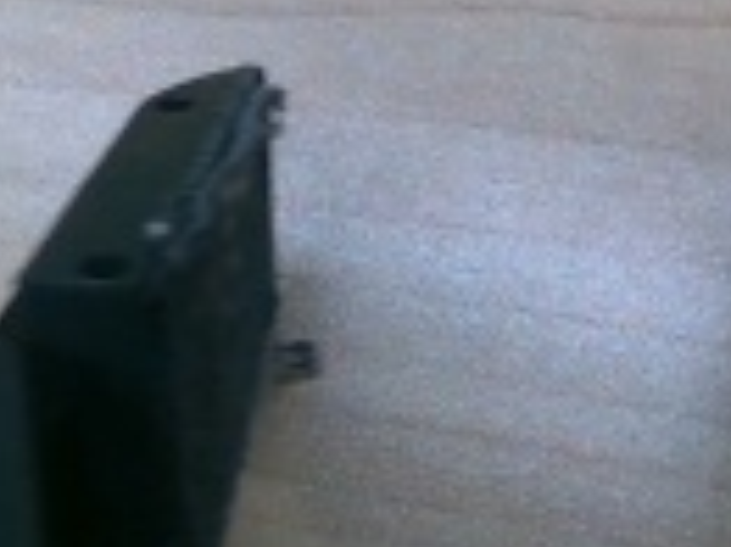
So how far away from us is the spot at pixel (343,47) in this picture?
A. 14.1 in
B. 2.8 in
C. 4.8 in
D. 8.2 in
C
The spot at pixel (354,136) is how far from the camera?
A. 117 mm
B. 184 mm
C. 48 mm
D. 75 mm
A
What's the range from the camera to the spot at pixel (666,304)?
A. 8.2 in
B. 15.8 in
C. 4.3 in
C
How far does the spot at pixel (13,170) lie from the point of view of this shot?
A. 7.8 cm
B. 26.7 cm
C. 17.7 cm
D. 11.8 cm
D
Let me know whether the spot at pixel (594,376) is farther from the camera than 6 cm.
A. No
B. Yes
B
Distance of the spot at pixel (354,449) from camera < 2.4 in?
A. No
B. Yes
A
